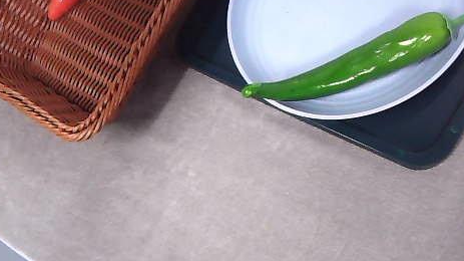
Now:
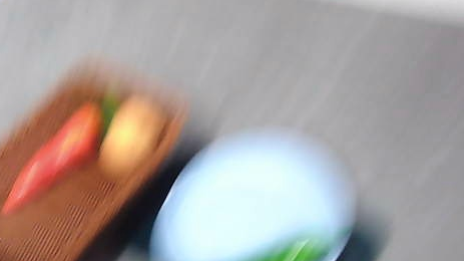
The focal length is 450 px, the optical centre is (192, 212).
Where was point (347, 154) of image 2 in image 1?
out of view
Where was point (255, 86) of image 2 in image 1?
out of view
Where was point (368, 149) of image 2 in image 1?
out of view
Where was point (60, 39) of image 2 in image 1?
out of view
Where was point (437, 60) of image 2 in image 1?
out of view
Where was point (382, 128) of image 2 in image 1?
out of view
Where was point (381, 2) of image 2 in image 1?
out of view
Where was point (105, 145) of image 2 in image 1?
out of view
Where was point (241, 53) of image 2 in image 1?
out of view
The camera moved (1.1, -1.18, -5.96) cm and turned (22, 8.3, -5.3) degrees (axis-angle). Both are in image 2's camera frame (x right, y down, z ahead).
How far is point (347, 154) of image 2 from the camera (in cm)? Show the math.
In image 1: out of view, so can't triangulate
Depth ≈ 53.9 cm
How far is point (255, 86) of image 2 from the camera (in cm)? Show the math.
In image 1: out of view, so can't triangulate
Depth ≈ 62.2 cm
